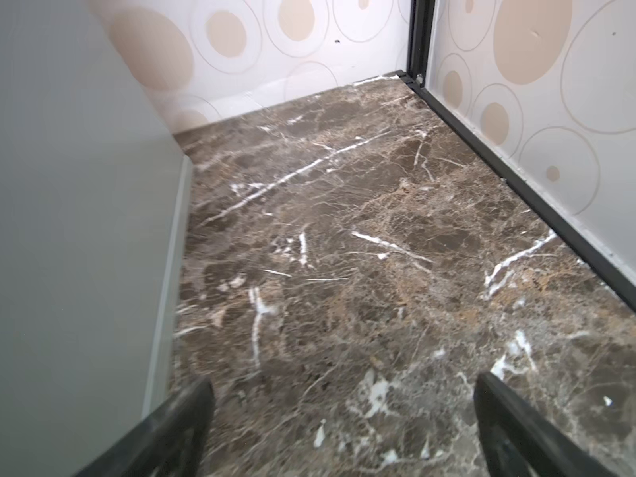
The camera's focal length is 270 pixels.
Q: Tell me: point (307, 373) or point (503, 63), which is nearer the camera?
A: Point (307, 373)
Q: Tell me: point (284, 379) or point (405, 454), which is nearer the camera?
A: Point (405, 454)
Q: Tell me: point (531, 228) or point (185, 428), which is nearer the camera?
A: Point (185, 428)
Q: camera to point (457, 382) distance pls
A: 185 mm
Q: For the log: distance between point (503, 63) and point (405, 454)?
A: 422 mm
